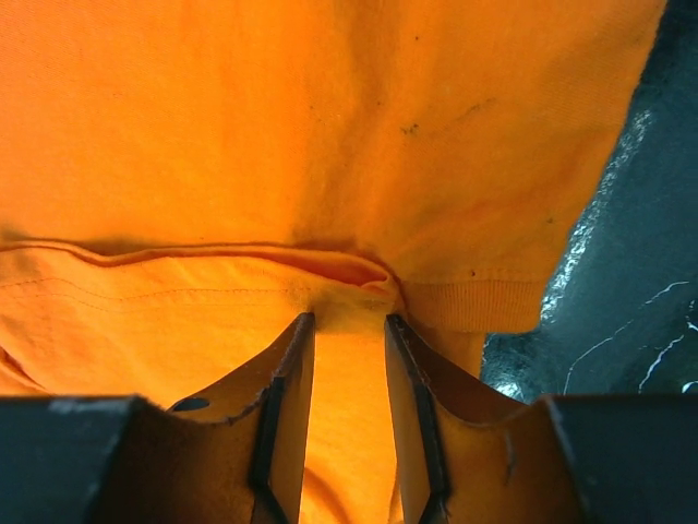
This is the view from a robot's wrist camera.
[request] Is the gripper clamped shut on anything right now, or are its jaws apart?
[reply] Jaws apart, not clamped shut
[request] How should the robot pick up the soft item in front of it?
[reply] Pinch a raised fold or edge gently
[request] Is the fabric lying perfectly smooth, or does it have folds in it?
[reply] It has folds and wrinkles in it.
[request] From the camera's point of view, is the surface at column 651, row 389 more than 300 millimetres away?
[reply] No.
